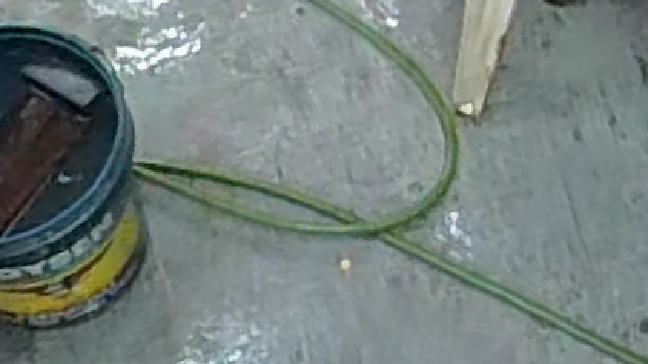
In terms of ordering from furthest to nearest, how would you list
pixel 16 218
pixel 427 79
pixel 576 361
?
pixel 427 79, pixel 576 361, pixel 16 218

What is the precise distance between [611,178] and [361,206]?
384mm

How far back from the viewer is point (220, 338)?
148.0 centimetres

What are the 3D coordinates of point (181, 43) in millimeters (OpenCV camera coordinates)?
(-237, -231, 1765)

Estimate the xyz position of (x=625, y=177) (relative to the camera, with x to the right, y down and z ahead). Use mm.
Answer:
(455, -7, 1615)

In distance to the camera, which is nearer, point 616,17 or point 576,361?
point 576,361

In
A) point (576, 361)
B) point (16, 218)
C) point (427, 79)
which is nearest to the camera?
point (16, 218)

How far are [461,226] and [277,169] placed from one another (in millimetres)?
287

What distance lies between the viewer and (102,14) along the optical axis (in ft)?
5.925

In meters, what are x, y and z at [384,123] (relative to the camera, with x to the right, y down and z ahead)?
(0.093, -0.090, 1.636)

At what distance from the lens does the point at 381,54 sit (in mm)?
1710

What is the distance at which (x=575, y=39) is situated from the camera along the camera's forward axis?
1729 mm

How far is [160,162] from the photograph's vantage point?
5.295ft

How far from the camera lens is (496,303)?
1.501m

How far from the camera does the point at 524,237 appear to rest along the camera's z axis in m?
1.545

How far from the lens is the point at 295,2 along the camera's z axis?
5.867ft

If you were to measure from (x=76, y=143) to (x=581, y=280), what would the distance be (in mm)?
724

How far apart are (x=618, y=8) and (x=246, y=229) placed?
744 mm

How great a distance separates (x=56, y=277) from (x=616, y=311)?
0.760 metres

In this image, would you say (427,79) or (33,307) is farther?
(427,79)

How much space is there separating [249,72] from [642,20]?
0.663 metres

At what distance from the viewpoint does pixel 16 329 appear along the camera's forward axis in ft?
4.832

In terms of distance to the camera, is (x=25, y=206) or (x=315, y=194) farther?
(x=315, y=194)
